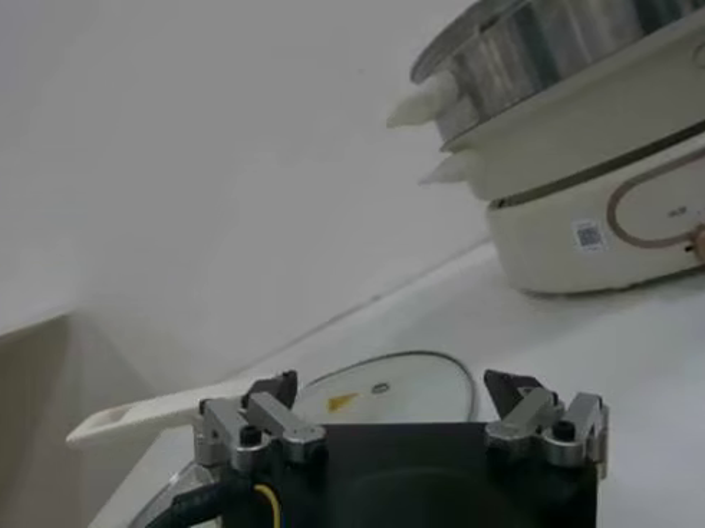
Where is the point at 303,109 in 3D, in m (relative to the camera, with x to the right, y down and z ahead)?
(-0.070, -0.223, 0.690)

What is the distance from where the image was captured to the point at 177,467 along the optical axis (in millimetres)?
465

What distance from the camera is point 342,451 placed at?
0.508 feet

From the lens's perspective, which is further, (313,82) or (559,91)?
(313,82)

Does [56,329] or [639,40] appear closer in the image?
[639,40]

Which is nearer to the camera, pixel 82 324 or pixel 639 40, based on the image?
pixel 639 40

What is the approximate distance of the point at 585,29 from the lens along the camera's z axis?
0.905ft

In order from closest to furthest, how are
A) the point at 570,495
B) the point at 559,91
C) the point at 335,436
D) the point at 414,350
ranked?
the point at 570,495 → the point at 335,436 → the point at 559,91 → the point at 414,350

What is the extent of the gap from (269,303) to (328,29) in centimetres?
40.7

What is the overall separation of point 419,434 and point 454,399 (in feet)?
0.479

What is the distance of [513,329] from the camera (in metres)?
0.368

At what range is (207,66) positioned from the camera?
67.2cm

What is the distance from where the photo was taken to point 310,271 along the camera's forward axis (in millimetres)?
724

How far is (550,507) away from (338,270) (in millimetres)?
608

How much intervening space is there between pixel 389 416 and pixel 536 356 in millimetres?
105

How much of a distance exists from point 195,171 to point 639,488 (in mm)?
654

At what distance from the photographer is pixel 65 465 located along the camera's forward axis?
729mm

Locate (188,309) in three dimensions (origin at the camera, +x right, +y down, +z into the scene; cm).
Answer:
(-24.6, 6.8, 71.7)

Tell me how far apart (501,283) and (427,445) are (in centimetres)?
36.9

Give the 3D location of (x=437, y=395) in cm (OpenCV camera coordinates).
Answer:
(5.8, 8.9, 31.7)

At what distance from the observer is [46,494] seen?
73.3 centimetres

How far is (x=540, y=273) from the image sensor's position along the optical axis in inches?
14.20

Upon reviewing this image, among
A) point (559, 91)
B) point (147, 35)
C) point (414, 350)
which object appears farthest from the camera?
point (147, 35)
